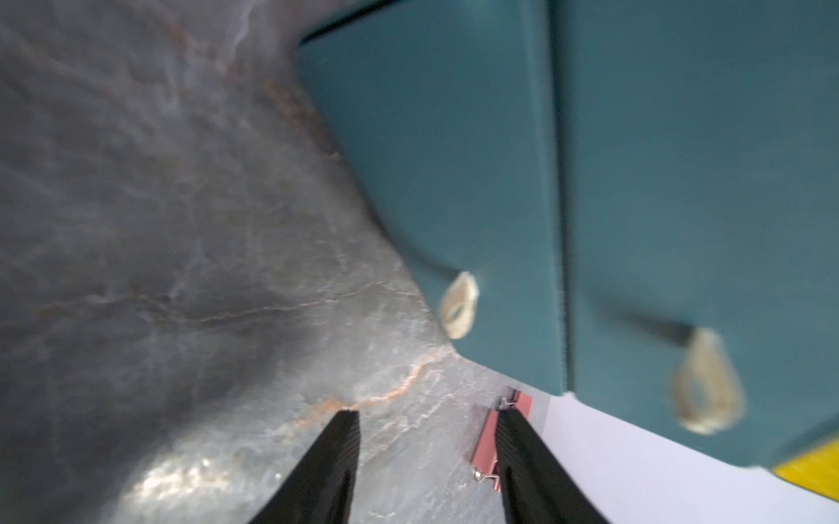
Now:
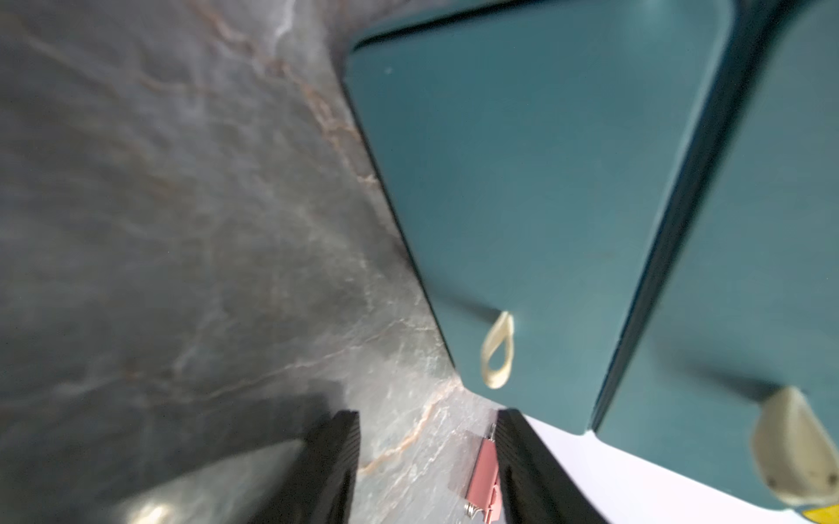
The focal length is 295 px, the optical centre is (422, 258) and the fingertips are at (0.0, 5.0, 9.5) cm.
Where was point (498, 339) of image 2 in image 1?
[459, 296]
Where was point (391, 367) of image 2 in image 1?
[371, 324]
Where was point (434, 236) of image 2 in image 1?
[392, 204]
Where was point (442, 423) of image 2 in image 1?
[436, 385]
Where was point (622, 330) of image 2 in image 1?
[557, 283]
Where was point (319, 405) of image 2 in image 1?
[297, 343]
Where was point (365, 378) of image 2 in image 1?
[343, 328]
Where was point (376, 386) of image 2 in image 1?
[355, 337]
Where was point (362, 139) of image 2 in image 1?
[324, 121]
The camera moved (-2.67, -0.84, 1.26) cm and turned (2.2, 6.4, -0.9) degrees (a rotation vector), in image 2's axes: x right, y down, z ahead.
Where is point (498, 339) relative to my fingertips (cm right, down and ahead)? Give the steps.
In image 1: (459, 296)
Lens distortion: small
Without the rotation = (459, 296) rotated by (-2.2, -6.4, 0.9) degrees = (425, 308)
Shift in x = 425 - 498 = -73 px
Pixels from centre = 425 - 422 = 3 px
Depth = (focal length * move right - pixels from centre * move ahead) / shift = (295 * (-2.67) - 3 * 1.26) / (-73) = (-787.65 - 3.78) / (-73) = -791.43 / (-73) = 10.8 cm
Right of the camera: about 2.8 cm
Down from the camera: about 2.8 cm
Offset = (right, down, depth) - fingertips = (2.8, 2.8, 10.8) - (0.0, 5.0, 9.5) = (2.8, -2.2, 1.3) cm
Between the fingers? no
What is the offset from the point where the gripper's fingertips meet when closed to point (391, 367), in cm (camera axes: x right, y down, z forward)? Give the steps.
In image 1: (371, 324)
Lens distortion: small
Without the rotation = (371, 324) rotated by (-2.2, -6.4, 0.9) degrees = (334, 337)
Shift in x = 334 - 391 = -57 px
Pixels from centre = 334 - 422 = -88 px
Depth = (focal length * move right - pixels from centre * move ahead) / shift = (295 * (-2.67) - (-88) * 1.26) / (-57) = (-787.65 - (-110.88)) / (-57) = -676.77 / (-57) = 11.9 cm
Right of the camera: about -1.3 cm
Down from the camera: about 4.1 cm
Offset = (right, down, depth) - fingertips = (-1.3, 4.1, 11.9) - (0.0, 5.0, 9.5) = (-1.3, -0.9, 2.4) cm
Between the fingers? no
